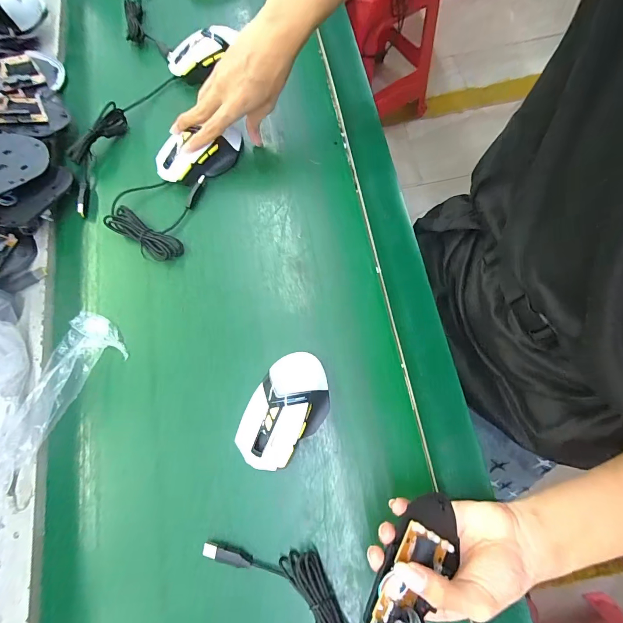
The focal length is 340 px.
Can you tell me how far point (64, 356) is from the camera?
1.219 feet

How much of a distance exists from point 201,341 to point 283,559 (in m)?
0.234

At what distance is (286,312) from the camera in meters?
0.398

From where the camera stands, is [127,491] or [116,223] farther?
[116,223]

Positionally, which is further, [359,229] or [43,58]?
[43,58]

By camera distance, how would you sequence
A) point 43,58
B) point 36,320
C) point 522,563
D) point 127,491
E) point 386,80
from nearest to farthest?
1. point 522,563
2. point 127,491
3. point 36,320
4. point 43,58
5. point 386,80

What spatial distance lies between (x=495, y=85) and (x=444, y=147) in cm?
37.5

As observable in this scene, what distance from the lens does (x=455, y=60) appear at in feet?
4.588

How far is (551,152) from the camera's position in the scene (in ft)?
0.792

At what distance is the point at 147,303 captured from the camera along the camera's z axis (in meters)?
0.406

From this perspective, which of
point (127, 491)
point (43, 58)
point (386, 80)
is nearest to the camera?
point (127, 491)

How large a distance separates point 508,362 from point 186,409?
1.183 feet

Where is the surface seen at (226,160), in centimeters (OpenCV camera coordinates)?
(-11.3, -20.0, 44.5)

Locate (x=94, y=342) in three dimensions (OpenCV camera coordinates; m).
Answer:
(-0.252, 0.036, 0.390)

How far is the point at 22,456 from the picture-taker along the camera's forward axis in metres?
0.351

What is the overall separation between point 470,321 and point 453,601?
268 mm

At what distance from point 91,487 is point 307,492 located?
0.230 m

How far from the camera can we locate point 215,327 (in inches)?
15.33

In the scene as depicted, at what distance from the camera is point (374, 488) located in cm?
33.6

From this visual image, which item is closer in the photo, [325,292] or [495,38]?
[325,292]

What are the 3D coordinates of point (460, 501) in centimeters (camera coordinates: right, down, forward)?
(13.7, 17.5, 30.9)

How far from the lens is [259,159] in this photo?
46.0cm

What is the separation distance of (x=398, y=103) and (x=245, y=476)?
134.5 centimetres
